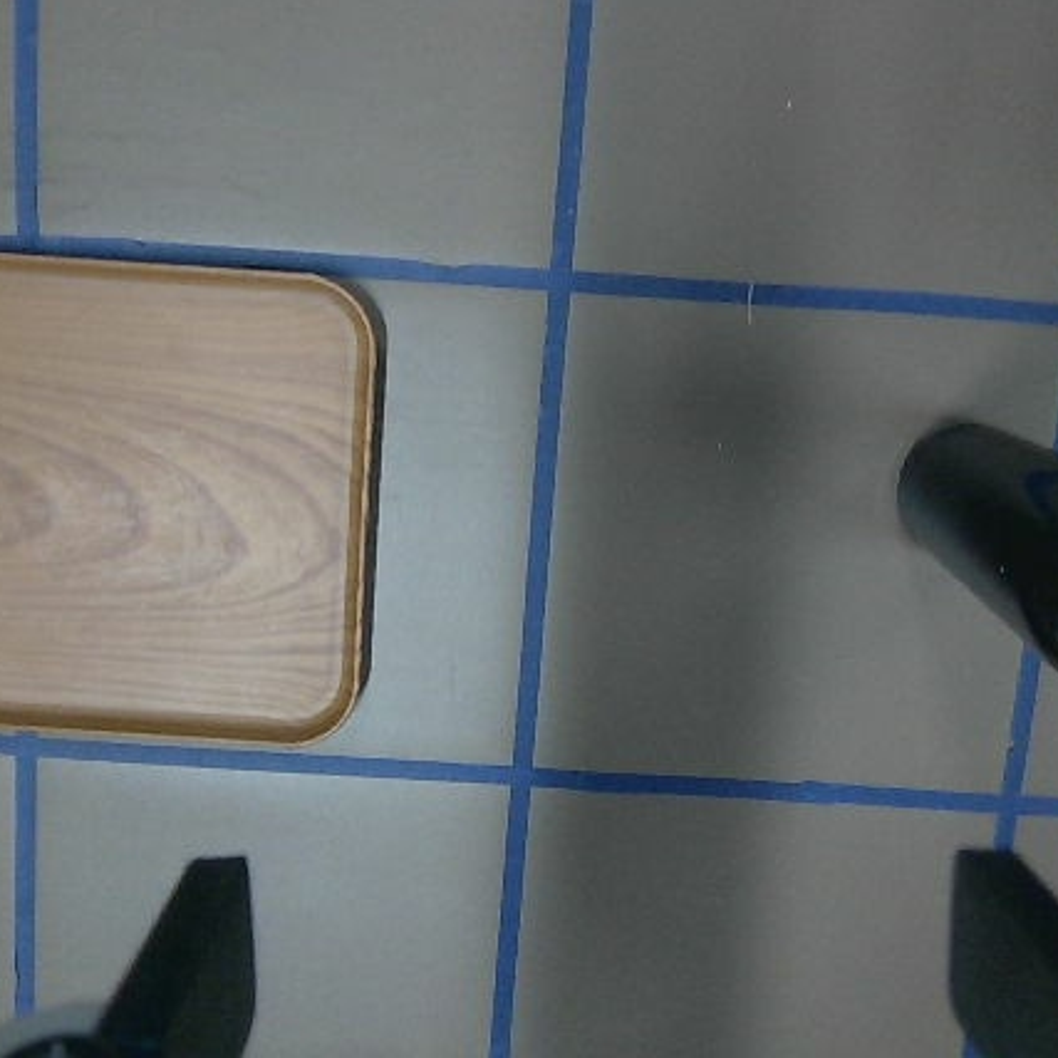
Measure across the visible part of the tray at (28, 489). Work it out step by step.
True size ~ 22.4 cm
Edges: (18, 725), (48, 258)
Size in the image = sqrt((48 - 18)**2 + (725 - 258)**2) = 468 px
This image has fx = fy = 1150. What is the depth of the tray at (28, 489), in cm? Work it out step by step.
Depth = focal length * true size / size in the image = 1150 * 22.4 / 468 = 55.0 cm
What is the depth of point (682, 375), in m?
0.531
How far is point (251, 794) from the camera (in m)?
0.561
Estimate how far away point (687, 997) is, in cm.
58.1
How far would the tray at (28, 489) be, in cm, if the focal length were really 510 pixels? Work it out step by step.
Depth = focal length * true size / size in the image = 510 * 22.4 / 468 = 24.4 cm
